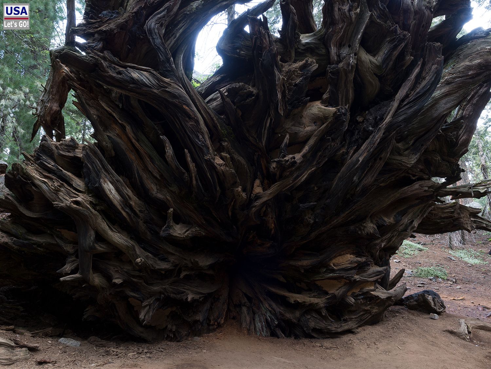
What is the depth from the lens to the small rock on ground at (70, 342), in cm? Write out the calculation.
Edges: (59, 338), (80, 345)
Actual size across the line of sight ≈ 24.4 cm
Size in the image = √((80 − 59)² + (345 − 338)²) = 22 px
Focal length ≈ 310 px
Depth = focal length × actual size / size in the image = 310 × 24.4 / 22 = 343.8 cm
